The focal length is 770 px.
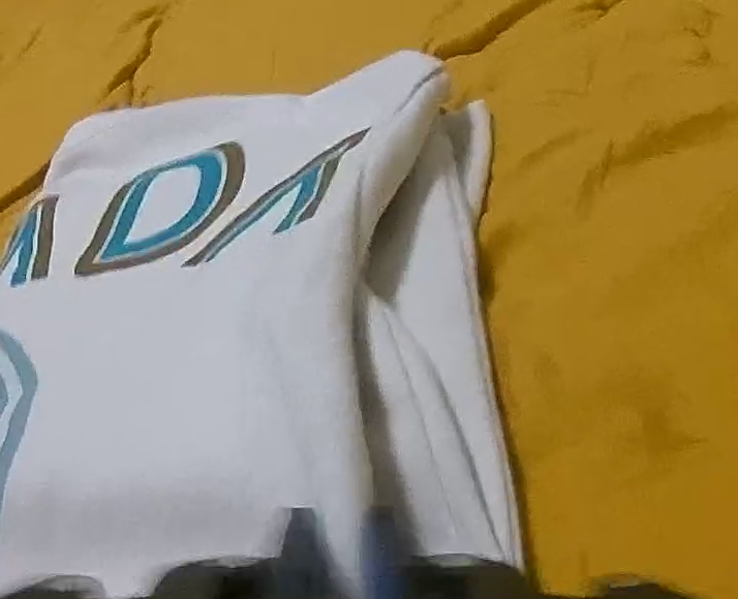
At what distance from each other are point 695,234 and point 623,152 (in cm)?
5.1

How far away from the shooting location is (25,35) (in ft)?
2.389

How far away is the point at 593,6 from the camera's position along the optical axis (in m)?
0.345

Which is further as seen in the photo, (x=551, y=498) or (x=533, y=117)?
(x=533, y=117)

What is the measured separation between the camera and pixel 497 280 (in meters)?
0.224

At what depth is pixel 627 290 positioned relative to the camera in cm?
20.7

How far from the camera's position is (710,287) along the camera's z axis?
0.654 ft

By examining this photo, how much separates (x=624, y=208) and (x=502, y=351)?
7.0 cm

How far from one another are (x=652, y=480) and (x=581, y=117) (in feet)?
0.524

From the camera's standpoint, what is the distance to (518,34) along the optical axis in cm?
34.8

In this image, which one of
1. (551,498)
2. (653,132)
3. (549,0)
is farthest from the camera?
(549,0)

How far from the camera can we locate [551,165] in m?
0.261

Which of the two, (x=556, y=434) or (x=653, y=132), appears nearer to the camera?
(x=556, y=434)

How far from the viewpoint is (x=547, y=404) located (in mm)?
187

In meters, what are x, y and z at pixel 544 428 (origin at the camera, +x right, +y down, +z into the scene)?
(0.043, 0.031, 0.182)

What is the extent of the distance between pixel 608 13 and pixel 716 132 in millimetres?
114

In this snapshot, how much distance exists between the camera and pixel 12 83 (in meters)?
0.614

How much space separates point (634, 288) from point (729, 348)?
0.113 feet

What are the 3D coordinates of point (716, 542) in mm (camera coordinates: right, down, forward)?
(76, 51, 147)

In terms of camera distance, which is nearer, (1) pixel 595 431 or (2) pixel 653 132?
(1) pixel 595 431

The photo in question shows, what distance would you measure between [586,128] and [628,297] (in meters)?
0.092

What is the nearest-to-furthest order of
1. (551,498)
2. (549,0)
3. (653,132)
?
(551,498)
(653,132)
(549,0)

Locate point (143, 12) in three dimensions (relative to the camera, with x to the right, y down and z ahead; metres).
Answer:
(-0.193, -0.253, 0.612)
